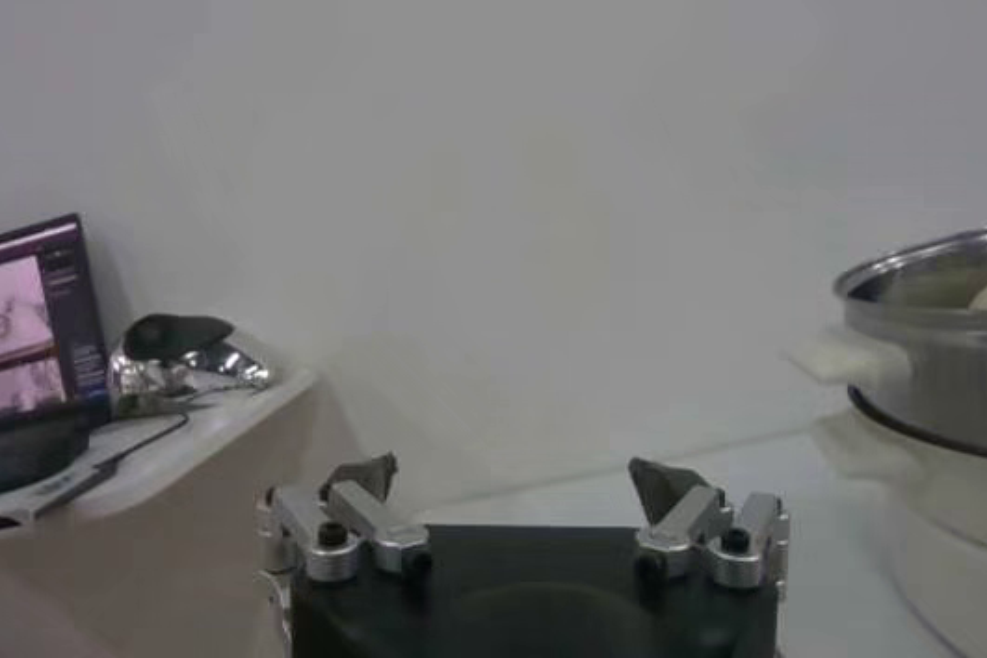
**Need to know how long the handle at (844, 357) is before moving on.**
approx. 6.4 cm

